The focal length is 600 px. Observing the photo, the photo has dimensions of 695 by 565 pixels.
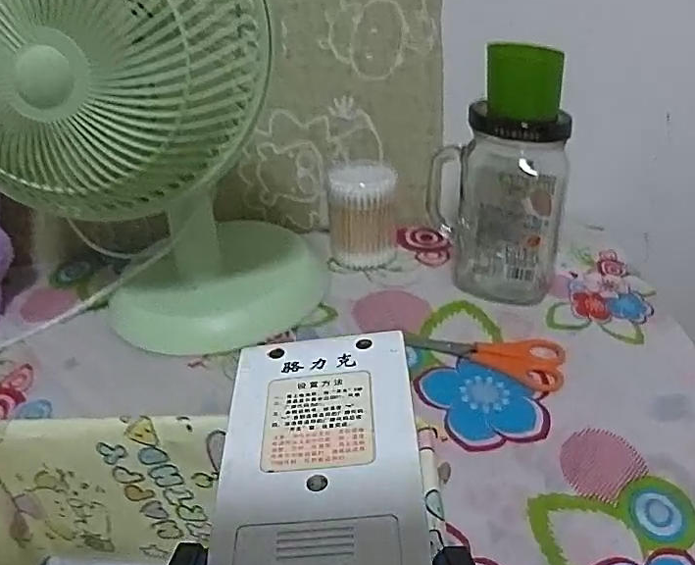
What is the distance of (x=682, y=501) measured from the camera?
11.05 inches

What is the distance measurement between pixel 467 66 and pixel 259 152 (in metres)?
0.196

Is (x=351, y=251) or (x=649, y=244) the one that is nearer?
(x=351, y=251)

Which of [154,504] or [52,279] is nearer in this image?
[154,504]

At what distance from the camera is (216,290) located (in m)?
0.432

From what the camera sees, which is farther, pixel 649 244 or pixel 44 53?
pixel 649 244

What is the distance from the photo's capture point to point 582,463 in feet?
1.013

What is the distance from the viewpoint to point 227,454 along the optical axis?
127 mm

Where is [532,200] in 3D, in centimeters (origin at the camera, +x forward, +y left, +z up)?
(40.0, -12.6, 5.9)

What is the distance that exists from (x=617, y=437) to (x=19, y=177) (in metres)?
0.380

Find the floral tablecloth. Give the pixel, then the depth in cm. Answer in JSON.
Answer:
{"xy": [652, 523], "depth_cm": 27.1}

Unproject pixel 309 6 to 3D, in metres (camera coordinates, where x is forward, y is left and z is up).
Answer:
(0.463, 0.029, 0.231)

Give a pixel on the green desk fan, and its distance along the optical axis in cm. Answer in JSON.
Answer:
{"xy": [93, 89], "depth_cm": 27.1}

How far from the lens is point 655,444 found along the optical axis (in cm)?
31.8

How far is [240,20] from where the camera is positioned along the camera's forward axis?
271 mm

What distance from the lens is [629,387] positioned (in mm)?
362

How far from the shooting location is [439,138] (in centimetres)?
53.0

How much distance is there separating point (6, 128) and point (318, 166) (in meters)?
0.295

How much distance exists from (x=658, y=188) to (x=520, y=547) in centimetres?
44.4
